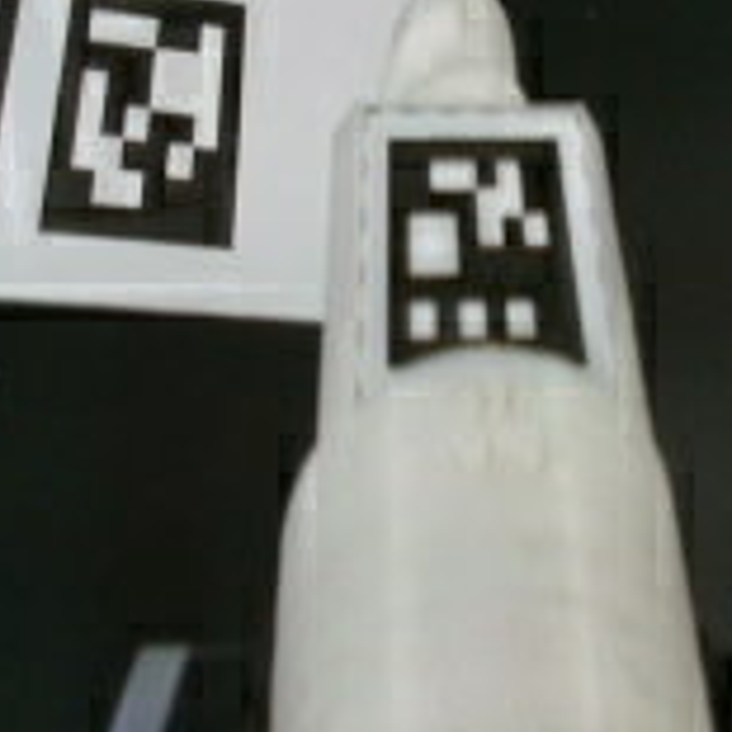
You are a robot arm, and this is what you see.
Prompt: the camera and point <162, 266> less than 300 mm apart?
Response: Yes.

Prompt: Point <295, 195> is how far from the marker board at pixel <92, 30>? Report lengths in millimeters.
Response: 60 mm.

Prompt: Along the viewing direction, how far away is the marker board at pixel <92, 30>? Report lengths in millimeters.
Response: 206 mm.

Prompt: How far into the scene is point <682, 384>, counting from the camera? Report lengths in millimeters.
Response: 197 mm.

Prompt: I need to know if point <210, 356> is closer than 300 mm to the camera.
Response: Yes.

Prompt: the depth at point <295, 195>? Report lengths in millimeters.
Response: 199 mm.

